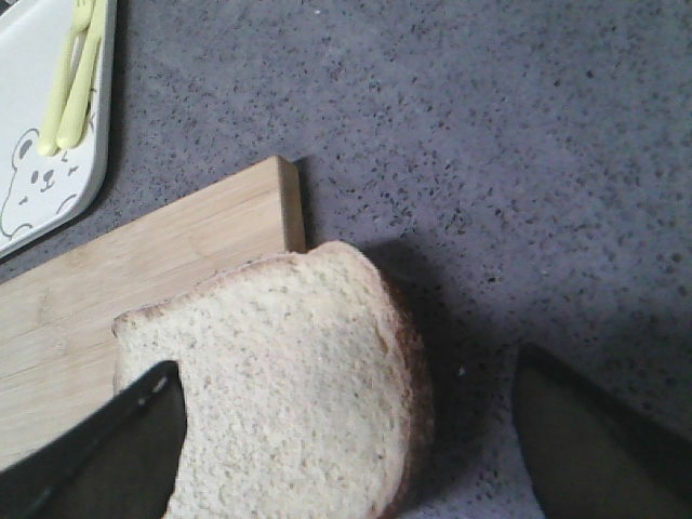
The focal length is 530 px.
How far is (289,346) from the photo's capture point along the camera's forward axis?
0.194 metres

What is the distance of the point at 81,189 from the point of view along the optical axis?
331 mm

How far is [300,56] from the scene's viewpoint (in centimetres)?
29.1

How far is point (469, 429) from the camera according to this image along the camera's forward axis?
0.184 m

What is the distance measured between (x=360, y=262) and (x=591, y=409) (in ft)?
0.360

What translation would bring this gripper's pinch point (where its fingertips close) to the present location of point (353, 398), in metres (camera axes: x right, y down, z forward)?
(0.000, 0.018, 0.058)

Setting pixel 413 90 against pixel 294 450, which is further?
pixel 413 90

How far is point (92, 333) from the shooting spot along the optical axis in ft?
0.927

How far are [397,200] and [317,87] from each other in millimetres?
87

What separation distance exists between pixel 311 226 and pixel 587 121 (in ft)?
0.400

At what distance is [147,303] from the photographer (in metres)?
0.268

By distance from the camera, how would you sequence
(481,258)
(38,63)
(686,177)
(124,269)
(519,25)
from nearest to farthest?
1. (686,177)
2. (481,258)
3. (519,25)
4. (124,269)
5. (38,63)

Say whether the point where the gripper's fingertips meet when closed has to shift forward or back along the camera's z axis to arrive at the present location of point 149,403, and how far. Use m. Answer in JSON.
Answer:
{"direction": "back", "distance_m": 0.020}

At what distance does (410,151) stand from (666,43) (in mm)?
100

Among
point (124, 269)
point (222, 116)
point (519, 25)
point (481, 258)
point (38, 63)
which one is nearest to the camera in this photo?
point (481, 258)

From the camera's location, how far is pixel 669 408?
0.513 ft

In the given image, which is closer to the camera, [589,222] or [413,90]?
[589,222]

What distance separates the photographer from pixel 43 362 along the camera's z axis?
0.974 ft

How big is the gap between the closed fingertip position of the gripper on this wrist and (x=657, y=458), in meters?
0.059

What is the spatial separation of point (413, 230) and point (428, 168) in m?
0.028

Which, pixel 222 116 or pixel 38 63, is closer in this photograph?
pixel 222 116

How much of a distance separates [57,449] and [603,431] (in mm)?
82

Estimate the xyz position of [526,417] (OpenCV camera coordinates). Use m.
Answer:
(0.037, 0.035, 0.109)

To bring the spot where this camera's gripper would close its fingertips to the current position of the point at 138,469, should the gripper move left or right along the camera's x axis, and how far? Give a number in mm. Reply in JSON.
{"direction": "left", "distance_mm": 38}

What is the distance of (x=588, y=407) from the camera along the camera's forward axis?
87 mm

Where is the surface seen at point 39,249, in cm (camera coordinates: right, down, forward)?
(-20.8, 0.2, 36.9)

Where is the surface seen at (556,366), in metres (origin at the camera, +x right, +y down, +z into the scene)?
(0.041, 0.023, 0.104)
